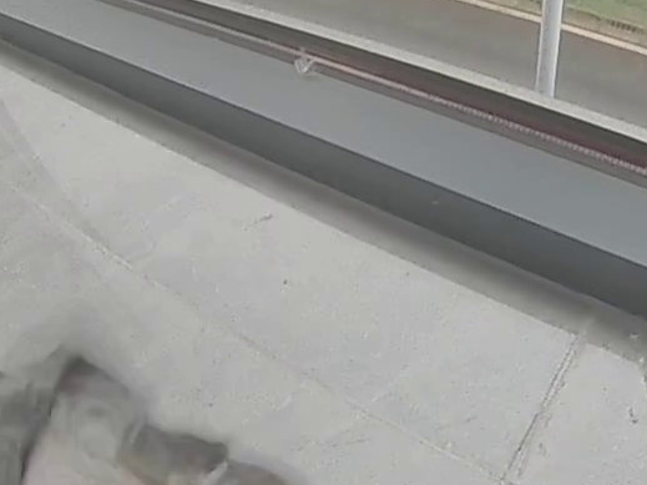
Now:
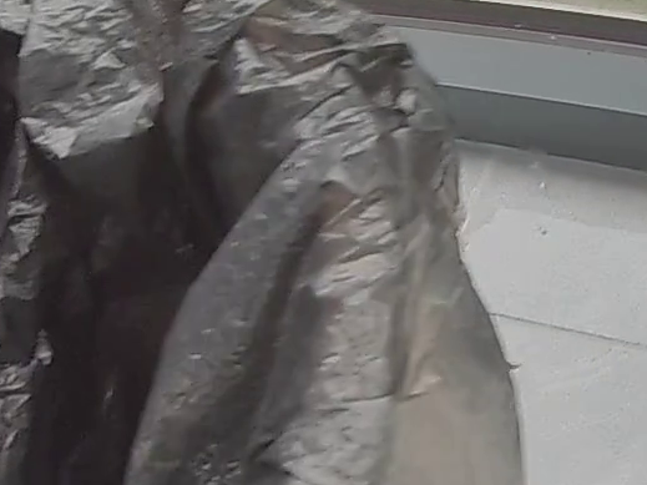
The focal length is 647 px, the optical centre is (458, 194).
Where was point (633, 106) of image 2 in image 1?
out of view
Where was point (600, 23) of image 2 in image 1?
out of view
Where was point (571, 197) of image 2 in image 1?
out of view
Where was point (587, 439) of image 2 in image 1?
out of view
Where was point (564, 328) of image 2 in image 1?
out of view
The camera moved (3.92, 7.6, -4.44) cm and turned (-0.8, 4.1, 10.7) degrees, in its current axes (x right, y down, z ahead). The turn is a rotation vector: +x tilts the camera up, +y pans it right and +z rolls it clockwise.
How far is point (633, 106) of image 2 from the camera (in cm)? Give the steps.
Same point in image 1: out of view, so can't triangulate
Depth ≈ 37.6 cm
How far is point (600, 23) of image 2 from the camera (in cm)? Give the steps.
Same point in image 1: out of view, so can't triangulate
Depth ≈ 43.1 cm
